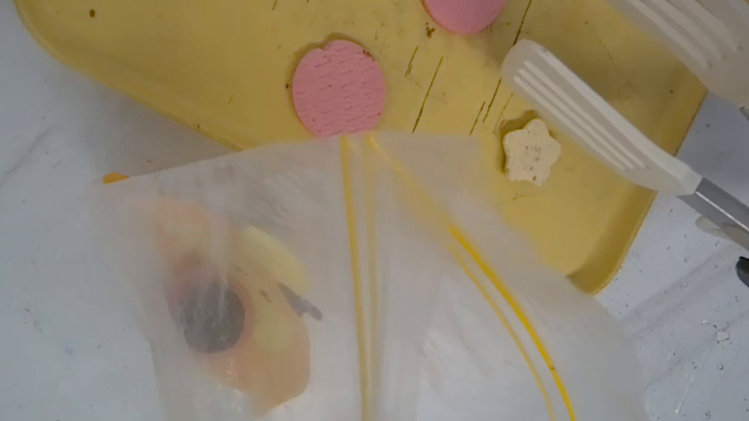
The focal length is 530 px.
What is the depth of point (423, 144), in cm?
25.4
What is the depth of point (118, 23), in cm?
21.8
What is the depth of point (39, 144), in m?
0.223
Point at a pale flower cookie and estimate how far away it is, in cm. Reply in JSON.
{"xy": [534, 150], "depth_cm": 26.4}
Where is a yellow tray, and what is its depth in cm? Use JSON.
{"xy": [196, 38], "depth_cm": 22.6}
